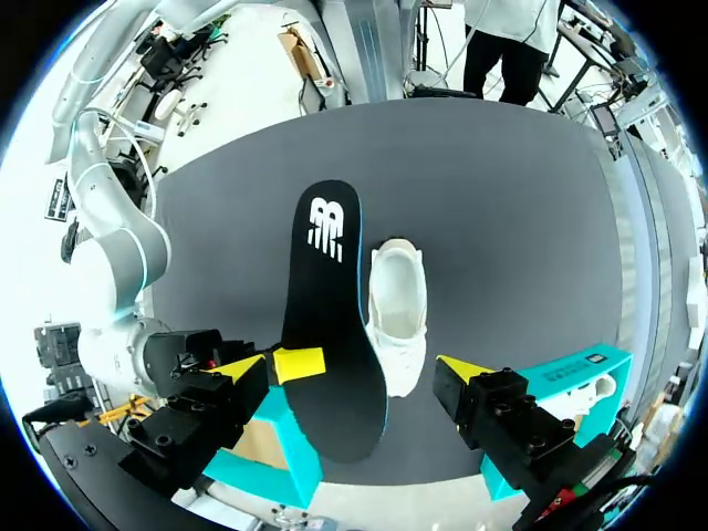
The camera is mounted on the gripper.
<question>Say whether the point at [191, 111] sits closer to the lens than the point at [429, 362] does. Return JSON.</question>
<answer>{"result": false}</answer>
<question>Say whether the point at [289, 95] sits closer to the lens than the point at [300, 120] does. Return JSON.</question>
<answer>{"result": false}</answer>
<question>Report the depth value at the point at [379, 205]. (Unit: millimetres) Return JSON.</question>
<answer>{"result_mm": 453}</answer>
